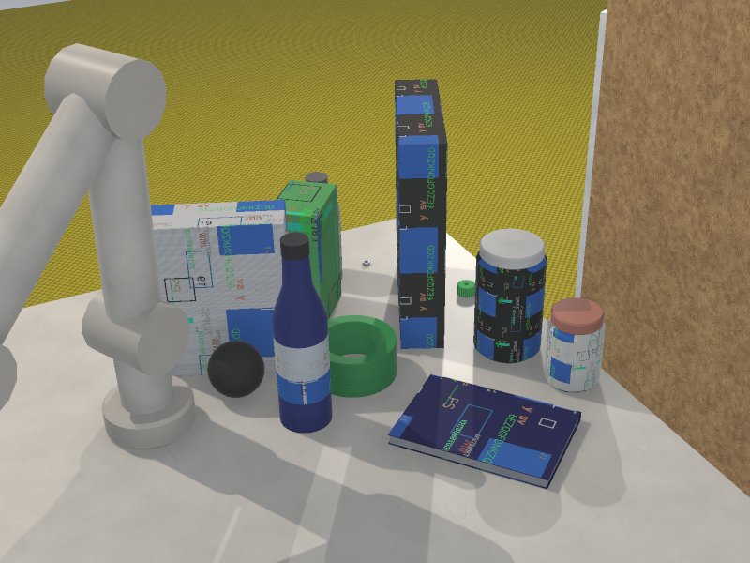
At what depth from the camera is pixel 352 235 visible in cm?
159.1

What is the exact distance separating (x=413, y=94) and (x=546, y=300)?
1.62m

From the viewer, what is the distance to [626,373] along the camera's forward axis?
6.020 feet

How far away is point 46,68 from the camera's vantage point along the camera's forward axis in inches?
177.88

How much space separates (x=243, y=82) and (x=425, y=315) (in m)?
3.19

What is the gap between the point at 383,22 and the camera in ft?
16.26

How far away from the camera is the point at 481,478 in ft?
3.70

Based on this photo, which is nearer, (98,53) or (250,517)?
(98,53)

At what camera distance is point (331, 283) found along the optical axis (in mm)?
1388

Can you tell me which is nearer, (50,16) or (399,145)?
(399,145)

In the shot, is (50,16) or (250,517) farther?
(50,16)

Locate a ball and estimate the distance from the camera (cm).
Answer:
[235, 369], 121.5 cm

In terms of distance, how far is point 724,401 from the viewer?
1612 millimetres

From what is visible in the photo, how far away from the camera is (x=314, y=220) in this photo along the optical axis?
128.8 centimetres

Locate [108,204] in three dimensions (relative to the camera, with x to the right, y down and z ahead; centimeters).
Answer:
(-26.2, -7.6, 104.8)

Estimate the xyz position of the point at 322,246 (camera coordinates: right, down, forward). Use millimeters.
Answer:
(-66, -44, 1324)

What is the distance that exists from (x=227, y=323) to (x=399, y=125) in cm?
30.7

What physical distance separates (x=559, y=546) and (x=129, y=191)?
0.54 meters

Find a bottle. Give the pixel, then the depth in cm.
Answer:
(301, 342), 113.5 cm
